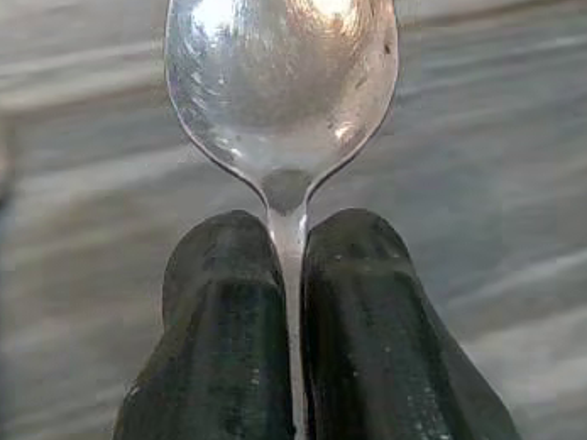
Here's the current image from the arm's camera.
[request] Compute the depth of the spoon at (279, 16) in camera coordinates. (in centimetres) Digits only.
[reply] 12.1
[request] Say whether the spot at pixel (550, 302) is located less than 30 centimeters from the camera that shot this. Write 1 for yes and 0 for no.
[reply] 1
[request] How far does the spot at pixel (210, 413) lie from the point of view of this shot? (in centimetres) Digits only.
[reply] 6.0
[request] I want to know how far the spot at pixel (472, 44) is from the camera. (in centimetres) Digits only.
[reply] 26.2
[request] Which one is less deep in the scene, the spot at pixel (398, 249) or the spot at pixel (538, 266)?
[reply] spot at pixel (398, 249)
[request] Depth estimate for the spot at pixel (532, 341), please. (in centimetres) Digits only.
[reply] 15.9
